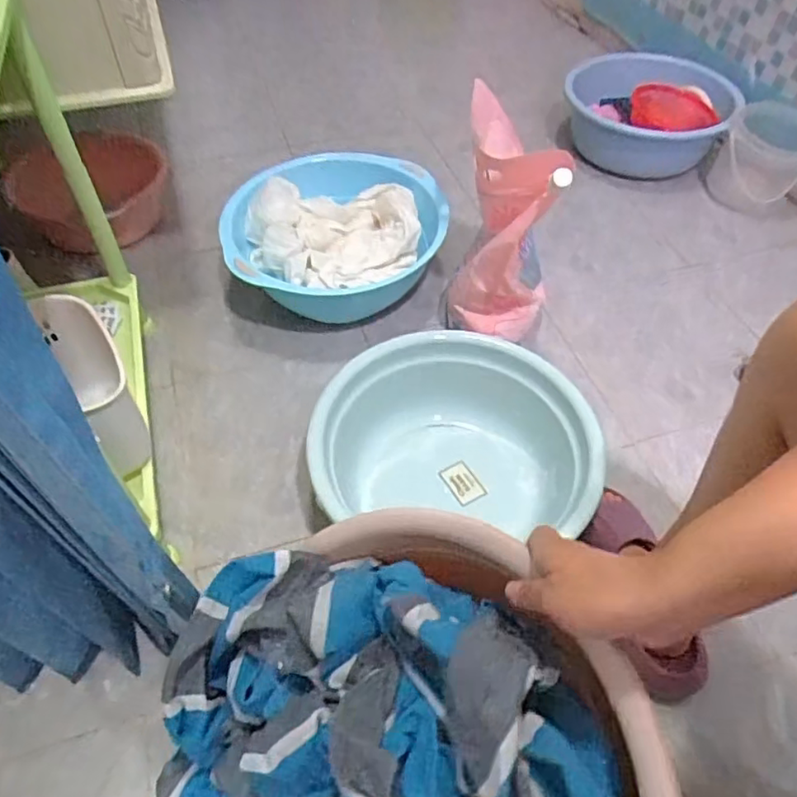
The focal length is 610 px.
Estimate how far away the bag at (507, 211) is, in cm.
88.9
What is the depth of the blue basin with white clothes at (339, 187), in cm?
101.3
